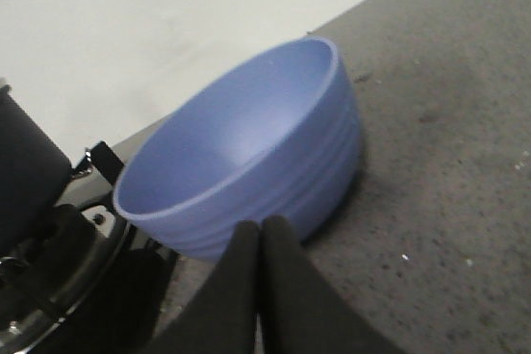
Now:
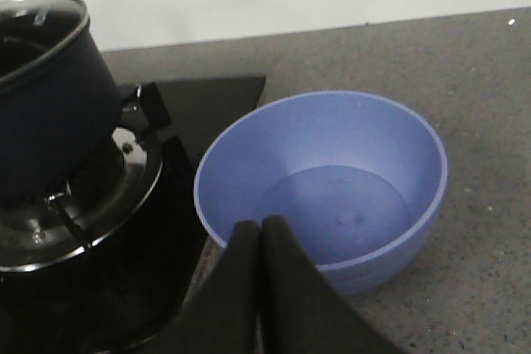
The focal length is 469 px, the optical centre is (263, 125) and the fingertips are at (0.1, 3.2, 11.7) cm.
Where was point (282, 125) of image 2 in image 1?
[211, 117]
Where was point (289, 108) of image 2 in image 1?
[211, 97]
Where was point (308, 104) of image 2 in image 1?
[228, 86]
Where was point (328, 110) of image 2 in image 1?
[249, 83]
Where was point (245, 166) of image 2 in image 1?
[185, 168]
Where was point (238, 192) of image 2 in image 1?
[188, 196]
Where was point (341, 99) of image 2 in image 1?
[256, 65]
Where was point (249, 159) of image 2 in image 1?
[188, 160]
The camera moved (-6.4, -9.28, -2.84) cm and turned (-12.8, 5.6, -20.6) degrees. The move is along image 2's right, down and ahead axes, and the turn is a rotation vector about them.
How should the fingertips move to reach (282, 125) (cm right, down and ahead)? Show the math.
In image 1: (211, 117)
Lens distortion: small
With the camera's turn undone = (211, 117) rotated by (12.8, -5.6, 20.6) degrees = (188, -16)
Shift in y = -16 - 125 = -141 px
Pixels from centre = -16 - 125 = -141 px
Depth = (focal length * move down - pixels from centre * move ahead) / shift = (469 * (-9.28) - (-141) * (-2.84)) / (-141) = (-4352.32 - 400.44) / (-141) = -4752.76 / (-141) = 33.7 cm
Right of the camera = (x - centre x) * depth / focal length = (282 - 263) * 33.7 / 469 = 1.4 cm
Down from the camera = (y - centre y) * depth / focal length = (125 - 125) * 33.7 / 469 = 0.0 cm
From the fingertips = (right, down, depth) - fingertips = (1.4, 0.0, 33.7) - (0.1, 3.2, 11.7) = (1.3, -3.2, 22.0) cm
If I closed now, would that point be between the fingertips? no
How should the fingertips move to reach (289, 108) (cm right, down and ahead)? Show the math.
In image 1: (211, 97)
Lens distortion: small
With the camera's turn undone = (211, 97) rotated by (12.8, -5.6, 20.6) degrees = (195, -37)
Shift in y = -37 - 108 = -145 px
Pixels from centre = -37 - 125 = -162 px
Depth = (focal length * move down - pixels from centre * move ahead) / shift = (469 * (-9.28) - (-162) * (-2.84)) / (-145) = (-4352.32 - 460.08) / (-145) = -4812.4 / (-145) = 33.2 cm
Right of the camera = (x - centre x) * depth / focal length = (289 - 263) * 33.2 / 469 = 1.8 cm
Down from the camera = (y - centre y) * depth / focal length = (108 - 125) * 33.2 / 469 = -1.2 cm
From the fingertips = (right, down, depth) - fingertips = (1.8, -1.2, 33.2) - (0.1, 3.2, 11.7) = (1.7, -4.4, 21.5) cm
If I closed now, would that point be between the fingertips? no
